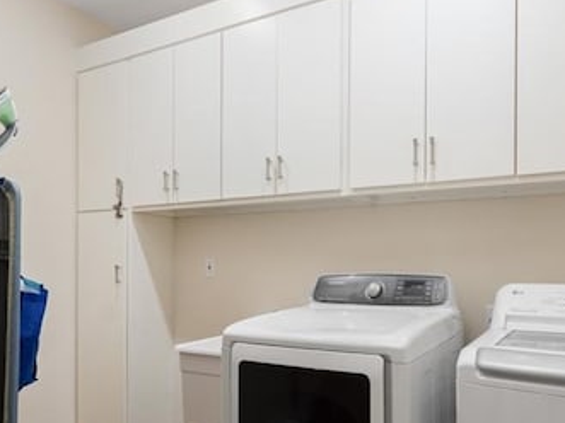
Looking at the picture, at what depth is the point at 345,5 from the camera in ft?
6.93

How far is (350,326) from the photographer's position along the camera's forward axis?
1.54 m

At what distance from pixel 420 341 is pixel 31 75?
2.63m

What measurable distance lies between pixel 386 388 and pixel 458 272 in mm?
993

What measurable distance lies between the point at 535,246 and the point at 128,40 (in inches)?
96.3

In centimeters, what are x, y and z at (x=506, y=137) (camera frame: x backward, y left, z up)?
(-167, -83, 27)

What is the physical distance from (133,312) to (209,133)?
112cm

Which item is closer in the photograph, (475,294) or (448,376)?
(448,376)

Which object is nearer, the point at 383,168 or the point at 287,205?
the point at 383,168

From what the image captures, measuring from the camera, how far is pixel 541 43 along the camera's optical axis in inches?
64.2

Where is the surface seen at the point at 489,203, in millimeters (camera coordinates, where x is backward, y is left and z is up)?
(-2036, -948, 33)

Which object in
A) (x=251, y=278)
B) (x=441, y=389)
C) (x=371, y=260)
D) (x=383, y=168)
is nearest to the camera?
(x=441, y=389)

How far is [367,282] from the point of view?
204 centimetres

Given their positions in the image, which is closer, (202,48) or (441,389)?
(441,389)

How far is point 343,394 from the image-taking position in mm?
1319

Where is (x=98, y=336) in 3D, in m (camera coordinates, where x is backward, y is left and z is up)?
(-2.84, 1.06, -0.75)

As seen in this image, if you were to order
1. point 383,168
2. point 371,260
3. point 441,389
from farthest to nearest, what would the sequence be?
1. point 371,260
2. point 383,168
3. point 441,389

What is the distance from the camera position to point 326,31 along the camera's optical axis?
7.07 feet

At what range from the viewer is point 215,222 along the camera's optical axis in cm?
292

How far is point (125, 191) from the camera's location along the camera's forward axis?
112 inches

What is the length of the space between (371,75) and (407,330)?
3.69ft

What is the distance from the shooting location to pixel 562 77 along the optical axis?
158 centimetres

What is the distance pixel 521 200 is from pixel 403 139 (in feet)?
2.00
